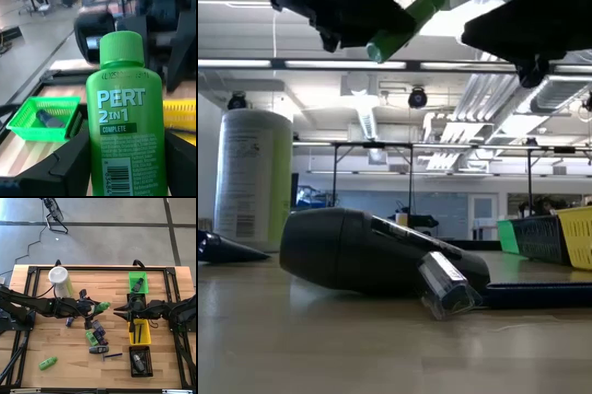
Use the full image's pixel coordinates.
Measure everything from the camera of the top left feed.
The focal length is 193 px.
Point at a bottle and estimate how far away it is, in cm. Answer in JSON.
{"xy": [124, 127], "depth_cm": 8.2}
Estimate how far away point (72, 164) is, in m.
0.067
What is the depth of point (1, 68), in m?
3.134
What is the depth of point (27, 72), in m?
2.824
